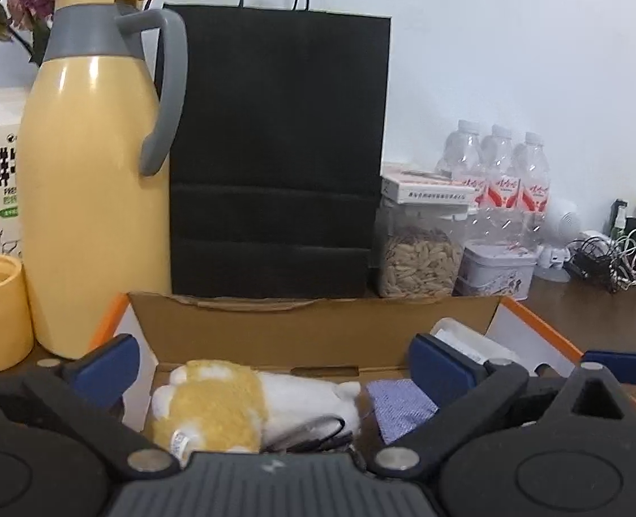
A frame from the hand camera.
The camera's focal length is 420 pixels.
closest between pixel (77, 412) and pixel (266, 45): pixel (77, 412)
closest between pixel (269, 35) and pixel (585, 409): pixel (585, 409)
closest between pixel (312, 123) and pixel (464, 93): pixel (312, 123)
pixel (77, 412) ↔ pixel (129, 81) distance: 285 mm
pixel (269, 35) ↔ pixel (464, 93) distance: 316 mm
